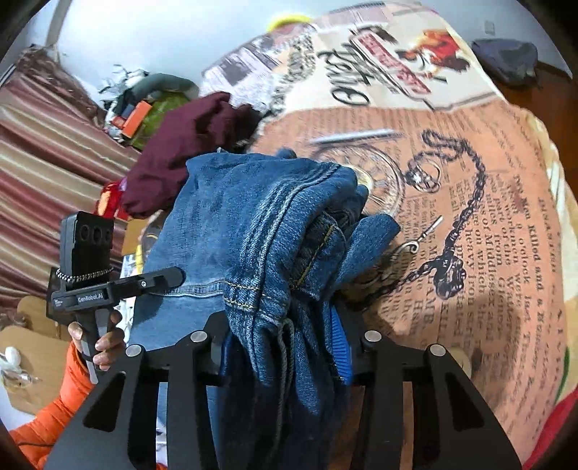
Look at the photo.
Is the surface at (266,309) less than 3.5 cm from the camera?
No.
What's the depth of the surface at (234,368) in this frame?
About 7.6 cm.
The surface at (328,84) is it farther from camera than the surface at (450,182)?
Yes.
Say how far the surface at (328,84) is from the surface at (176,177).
About 28.2 cm.
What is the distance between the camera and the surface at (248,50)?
About 48.0 cm.
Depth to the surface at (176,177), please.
About 29.9 cm.
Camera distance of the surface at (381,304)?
About 14.2 cm.
